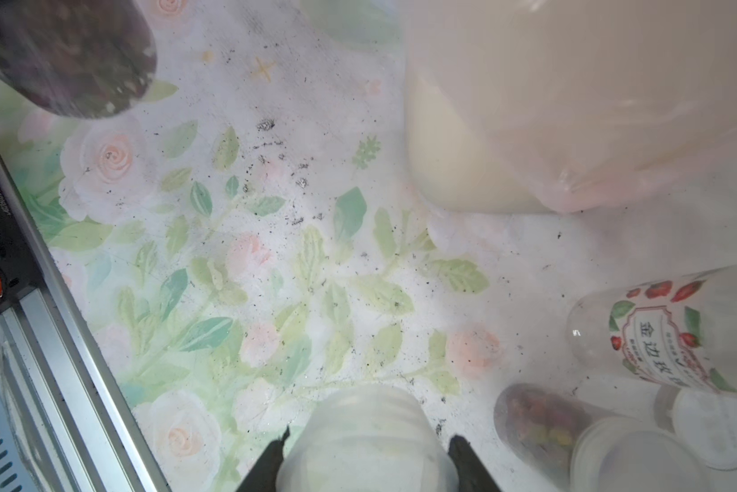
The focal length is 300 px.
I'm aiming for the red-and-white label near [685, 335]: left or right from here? right
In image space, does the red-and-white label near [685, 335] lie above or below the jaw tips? above
